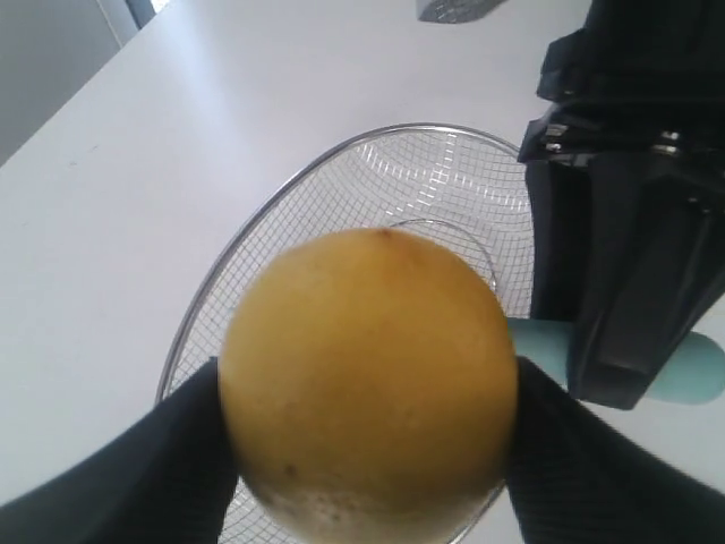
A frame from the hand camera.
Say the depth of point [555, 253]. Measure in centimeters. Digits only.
19.5
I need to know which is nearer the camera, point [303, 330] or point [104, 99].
point [303, 330]
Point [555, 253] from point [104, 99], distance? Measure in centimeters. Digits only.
55.5
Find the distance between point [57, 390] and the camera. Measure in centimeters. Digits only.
39.7
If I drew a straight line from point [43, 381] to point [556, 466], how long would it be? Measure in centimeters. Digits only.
41.3
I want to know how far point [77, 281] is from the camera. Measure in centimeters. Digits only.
45.3
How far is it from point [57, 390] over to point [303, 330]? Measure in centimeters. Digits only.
38.1
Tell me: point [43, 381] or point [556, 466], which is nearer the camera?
point [556, 466]
